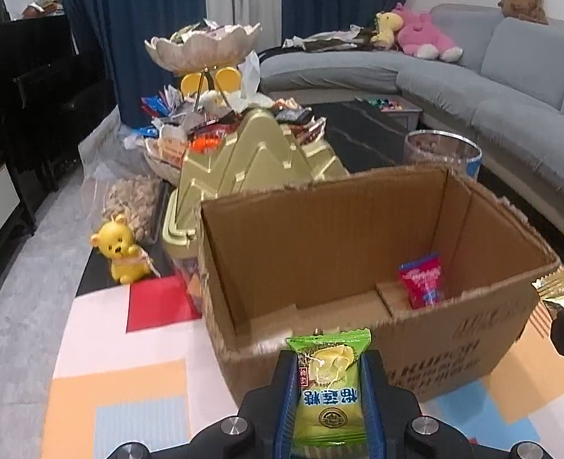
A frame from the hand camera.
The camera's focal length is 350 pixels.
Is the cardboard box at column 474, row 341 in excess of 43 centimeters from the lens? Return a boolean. False
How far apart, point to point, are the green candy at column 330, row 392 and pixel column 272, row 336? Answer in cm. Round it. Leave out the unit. 23
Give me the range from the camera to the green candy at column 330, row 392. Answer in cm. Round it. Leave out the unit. 10
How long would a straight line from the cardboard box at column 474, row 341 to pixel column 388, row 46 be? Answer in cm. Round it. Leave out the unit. 246
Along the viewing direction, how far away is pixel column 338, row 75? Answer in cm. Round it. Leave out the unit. 177
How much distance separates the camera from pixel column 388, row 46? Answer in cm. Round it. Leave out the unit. 214
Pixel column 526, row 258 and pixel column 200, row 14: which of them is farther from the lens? pixel column 200, row 14
